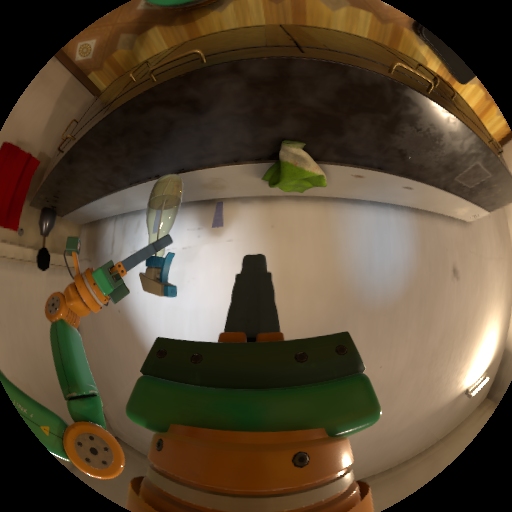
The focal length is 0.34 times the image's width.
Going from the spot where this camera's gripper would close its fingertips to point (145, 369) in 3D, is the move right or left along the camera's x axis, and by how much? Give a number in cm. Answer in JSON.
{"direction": "left", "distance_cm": 3.9}

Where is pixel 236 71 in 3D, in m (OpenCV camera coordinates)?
(-0.024, -0.227, 0.122)

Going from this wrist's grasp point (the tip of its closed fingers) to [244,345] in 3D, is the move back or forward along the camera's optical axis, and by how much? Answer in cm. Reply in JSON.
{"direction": "back", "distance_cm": 11.1}

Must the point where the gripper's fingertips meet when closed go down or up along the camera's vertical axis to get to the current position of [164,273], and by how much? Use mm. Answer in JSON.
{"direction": "down", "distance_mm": 22}

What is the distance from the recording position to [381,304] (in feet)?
1.321

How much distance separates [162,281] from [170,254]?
1.80 inches

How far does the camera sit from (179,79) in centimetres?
12.0

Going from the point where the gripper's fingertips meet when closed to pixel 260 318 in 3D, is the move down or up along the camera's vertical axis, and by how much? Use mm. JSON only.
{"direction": "down", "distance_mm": 26}

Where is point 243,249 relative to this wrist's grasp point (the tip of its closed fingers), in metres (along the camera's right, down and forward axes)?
(-0.034, -0.024, 0.309)

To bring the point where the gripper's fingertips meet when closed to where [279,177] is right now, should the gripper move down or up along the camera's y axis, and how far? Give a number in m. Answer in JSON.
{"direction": "up", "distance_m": 0.161}

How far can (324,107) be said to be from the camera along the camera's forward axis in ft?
0.559

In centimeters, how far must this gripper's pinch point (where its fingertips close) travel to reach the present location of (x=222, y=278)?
32.5

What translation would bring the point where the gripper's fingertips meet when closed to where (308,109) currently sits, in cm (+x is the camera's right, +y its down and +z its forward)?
(7.9, -22.3, 1.2)

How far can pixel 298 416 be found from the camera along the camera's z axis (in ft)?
0.100

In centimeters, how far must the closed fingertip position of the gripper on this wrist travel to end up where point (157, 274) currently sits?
18.6

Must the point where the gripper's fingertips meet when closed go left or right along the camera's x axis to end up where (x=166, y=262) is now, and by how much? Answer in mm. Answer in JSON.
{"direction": "left", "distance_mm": 140}

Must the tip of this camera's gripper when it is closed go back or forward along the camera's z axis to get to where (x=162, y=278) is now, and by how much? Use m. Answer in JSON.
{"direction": "forward", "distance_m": 0.076}

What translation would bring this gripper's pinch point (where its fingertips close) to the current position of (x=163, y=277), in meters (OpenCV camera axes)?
(-0.147, 0.028, 0.077)
